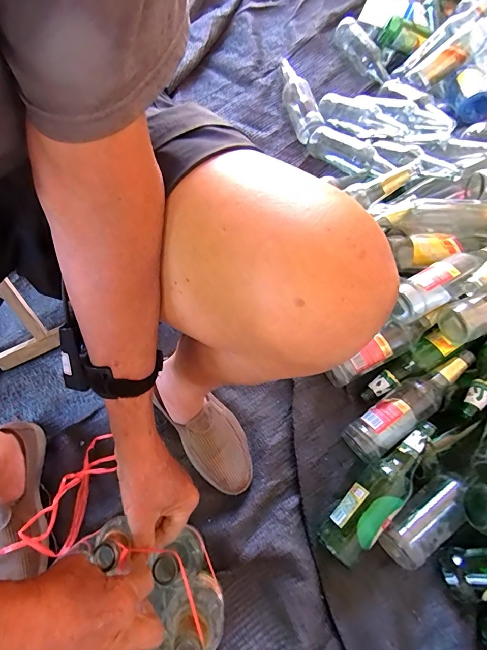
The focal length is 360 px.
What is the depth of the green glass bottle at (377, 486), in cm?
60.1
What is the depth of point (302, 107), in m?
0.926
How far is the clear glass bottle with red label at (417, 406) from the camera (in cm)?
65.1
